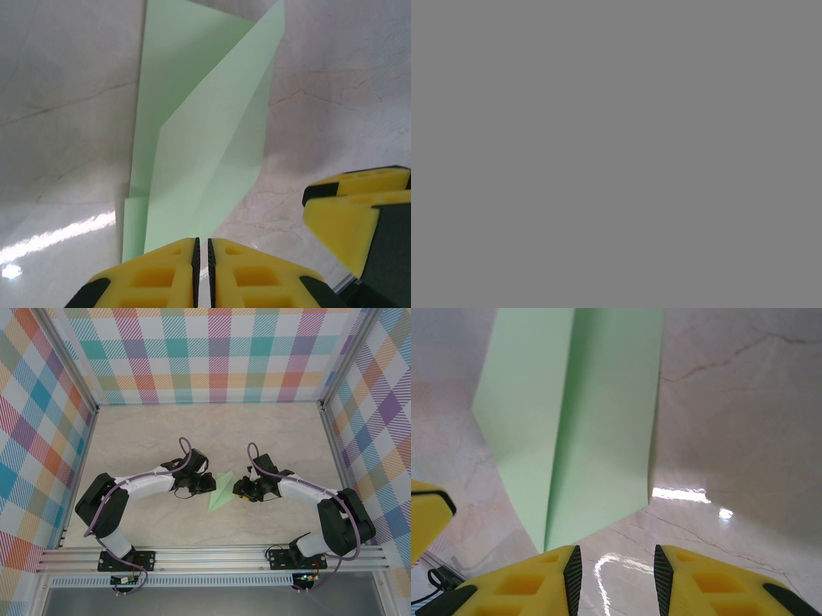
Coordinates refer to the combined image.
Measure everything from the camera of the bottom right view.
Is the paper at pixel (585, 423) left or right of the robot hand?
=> Left
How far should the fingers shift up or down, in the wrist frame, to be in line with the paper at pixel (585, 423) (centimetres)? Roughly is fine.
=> 3 centimetres up
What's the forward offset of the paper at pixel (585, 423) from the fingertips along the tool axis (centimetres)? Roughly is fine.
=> 6 centimetres
